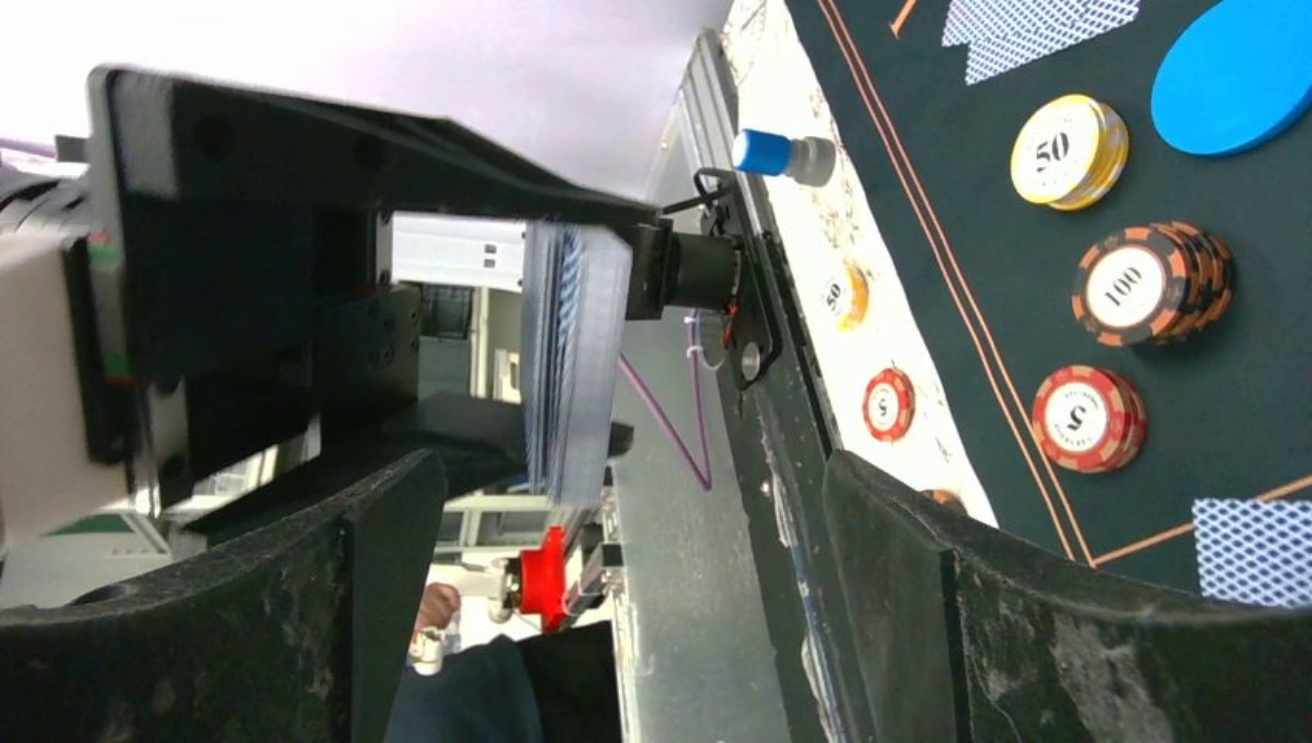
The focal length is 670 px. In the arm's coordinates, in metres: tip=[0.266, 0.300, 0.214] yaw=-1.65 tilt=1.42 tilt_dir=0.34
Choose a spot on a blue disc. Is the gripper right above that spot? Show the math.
Blue disc: at (1232, 85)
Where the gripper would land: (1230, 481)
Error right in the image ≈ 0.030 m
Error up in the image ≈ 0.123 m
Image right, in the arm's axes = (cos(yaw), sin(yaw)) = (cos(-1.65), sin(-1.65)) = (-0.079, -0.997)
Image up, in the arm's axes = (-sin(yaw), cos(yaw)) = (0.997, -0.079)
Move = error right * image right + error up * image up = 0.030 * (-0.079, -0.997) + 0.123 * (0.997, -0.079) = (0.120, -0.040) m
Goal = tip + move = (0.266, 0.300) + (0.120, -0.040) = (0.386, 0.260) m
Distance to move = sqrt(0.120^2 + (-0.040)^2) = 0.126 m
Lined up (within 0.02 m)? 0.126 >= 0.02, so no
